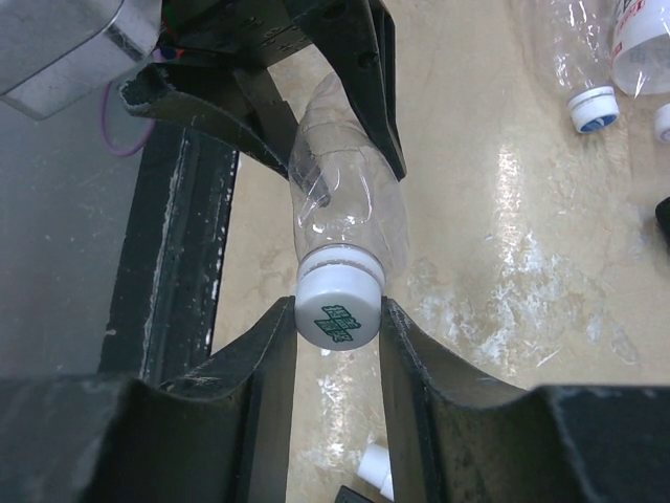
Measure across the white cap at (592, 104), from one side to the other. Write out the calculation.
True span ~ 3.0 cm
Edges: (588, 91), (600, 128)
Span in pixels = sqrt((600 - 588)**2 + (128 - 91)**2) = 39 px
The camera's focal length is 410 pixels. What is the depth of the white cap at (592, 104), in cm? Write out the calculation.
Distance = focal length * true span / span in pixels = 410 * 3.0 / 39 = 31.5 cm
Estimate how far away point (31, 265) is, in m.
0.435
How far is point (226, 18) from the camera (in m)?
0.134
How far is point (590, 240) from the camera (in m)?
0.312
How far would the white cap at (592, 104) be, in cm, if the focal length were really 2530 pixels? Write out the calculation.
Distance = focal length * true span / span in pixels = 2530 * 3.0 / 39 = 194.6 cm
